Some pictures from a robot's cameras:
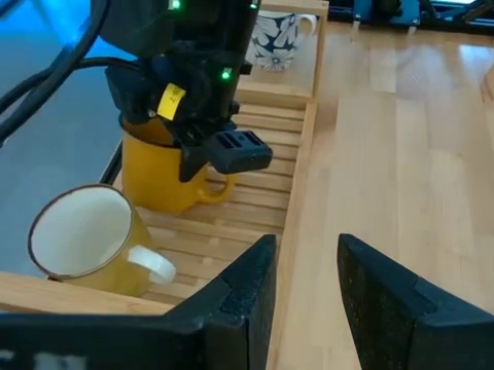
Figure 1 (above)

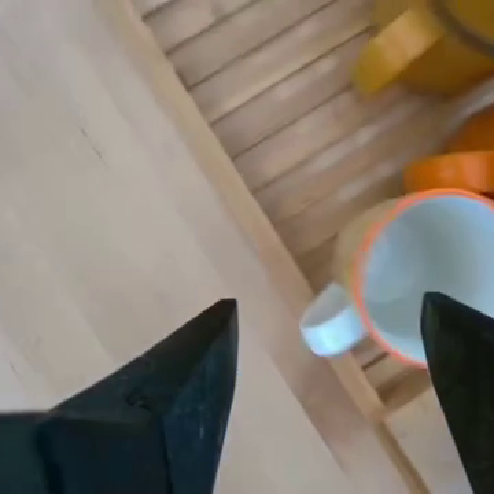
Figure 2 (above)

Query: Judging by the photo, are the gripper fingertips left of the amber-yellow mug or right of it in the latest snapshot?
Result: Left
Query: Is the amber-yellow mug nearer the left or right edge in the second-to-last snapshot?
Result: Left
